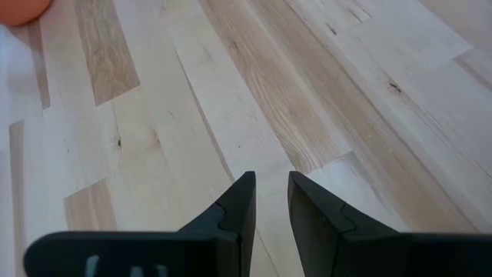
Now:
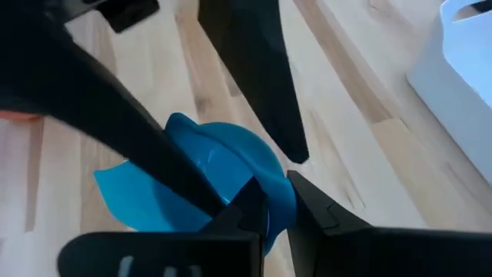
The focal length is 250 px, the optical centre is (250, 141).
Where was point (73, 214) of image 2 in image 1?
[85, 86]
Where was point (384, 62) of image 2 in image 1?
out of view
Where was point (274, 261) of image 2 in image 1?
[289, 77]
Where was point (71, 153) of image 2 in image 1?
[72, 43]
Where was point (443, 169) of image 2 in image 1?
out of view
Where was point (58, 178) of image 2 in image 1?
[64, 64]
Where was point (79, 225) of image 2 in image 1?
[93, 93]
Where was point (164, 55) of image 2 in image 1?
out of view
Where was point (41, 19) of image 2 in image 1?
moved
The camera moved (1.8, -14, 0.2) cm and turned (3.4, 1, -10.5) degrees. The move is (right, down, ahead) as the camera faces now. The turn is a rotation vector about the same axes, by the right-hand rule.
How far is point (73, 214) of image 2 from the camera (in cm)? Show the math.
Same point in image 1: (85, 86)
Lens distortion: small
With the camera's turn undone = (85, 86) rotated by (-3.4, -1, 10.5) degrees = (93, 71)
Parallax in y = 71 - 214 = -143 px
Pixels from centre = 71 - 141 = -70 px
Depth = (focal length · move down - pixels from centre · move ahead) / parallax = (250 · (-14) - (-70) · 0.2) / (-143) = (-3500 - (-14)) / (-143) = -3486 / (-143) = 24.4 cm
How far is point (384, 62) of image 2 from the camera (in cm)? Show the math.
Same point in image 1: out of view, so can't triangulate
Estimated depth ≈ 31.1 cm
